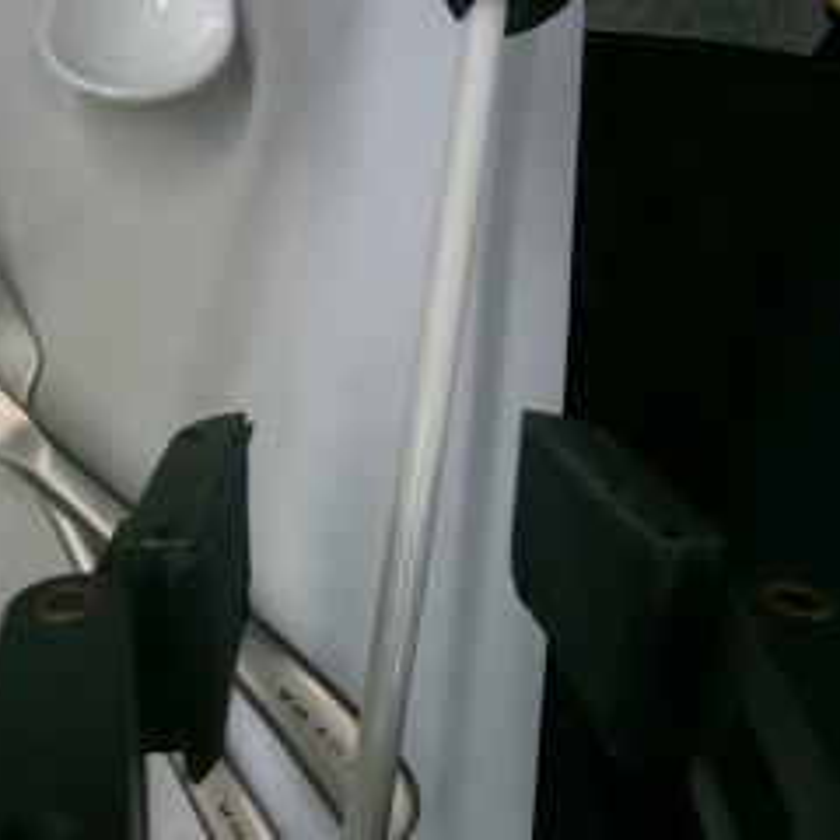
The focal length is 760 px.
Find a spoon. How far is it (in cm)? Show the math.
Position in the image: (134, 50)
Opposite edges: (43, 52), (229, 52)
Apparent size = 229 - 43 = 186 px
Real size ≈ 4.0 cm
Distance from the camera = focal length × real size / apparent size = 760 × 4.0 / 186 = 16.3 cm
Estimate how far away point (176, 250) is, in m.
0.178
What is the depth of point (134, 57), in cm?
17.4
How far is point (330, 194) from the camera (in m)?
0.183
